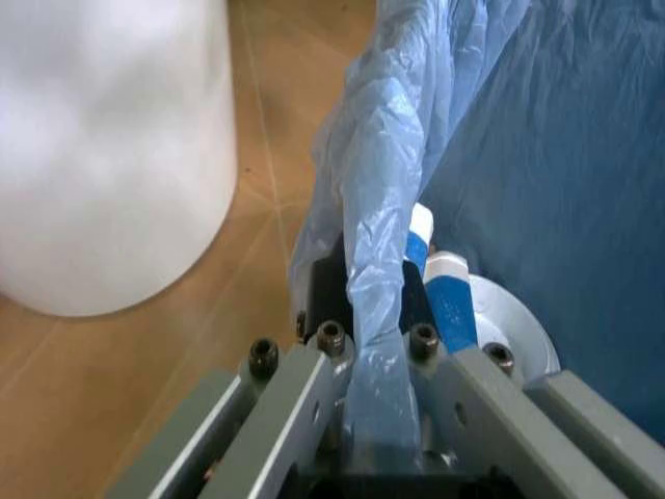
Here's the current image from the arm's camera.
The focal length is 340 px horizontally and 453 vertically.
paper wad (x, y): Not in the image
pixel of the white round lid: (x=509, y=329)
